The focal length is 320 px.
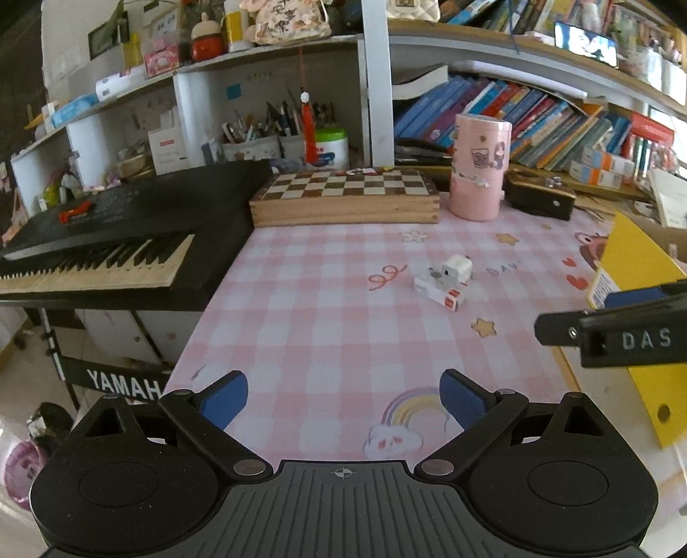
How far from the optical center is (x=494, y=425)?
7.3 cm

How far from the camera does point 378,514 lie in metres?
0.05

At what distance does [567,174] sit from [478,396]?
75.7cm

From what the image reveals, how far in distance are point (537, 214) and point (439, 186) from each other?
19.7 centimetres

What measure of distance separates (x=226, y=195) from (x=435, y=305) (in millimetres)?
383

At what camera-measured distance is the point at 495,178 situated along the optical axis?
0.43m

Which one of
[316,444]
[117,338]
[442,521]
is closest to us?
[442,521]

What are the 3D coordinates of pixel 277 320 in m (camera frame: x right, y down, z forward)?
(-0.070, 0.026, 0.323)

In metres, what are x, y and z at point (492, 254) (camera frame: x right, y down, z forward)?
(0.197, -0.054, 0.396)

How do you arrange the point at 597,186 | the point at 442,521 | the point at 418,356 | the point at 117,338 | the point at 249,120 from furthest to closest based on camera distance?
the point at 117,338 > the point at 249,120 > the point at 597,186 > the point at 418,356 > the point at 442,521

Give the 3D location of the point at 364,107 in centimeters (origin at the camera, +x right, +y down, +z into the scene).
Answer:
(3.5, -34.9, 52.3)

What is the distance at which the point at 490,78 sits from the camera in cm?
50.5

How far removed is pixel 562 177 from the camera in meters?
0.57

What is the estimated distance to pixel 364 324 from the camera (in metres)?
0.31

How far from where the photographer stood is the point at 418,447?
0.679 feet

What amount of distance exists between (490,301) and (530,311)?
4.8cm

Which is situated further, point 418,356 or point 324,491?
point 418,356

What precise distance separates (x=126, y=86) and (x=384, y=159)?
656 millimetres

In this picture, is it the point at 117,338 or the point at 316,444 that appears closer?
the point at 316,444

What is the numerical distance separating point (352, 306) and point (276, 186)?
0.30 metres

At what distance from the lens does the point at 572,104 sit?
488 millimetres

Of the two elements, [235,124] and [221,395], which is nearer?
[221,395]

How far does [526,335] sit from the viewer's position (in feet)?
0.92
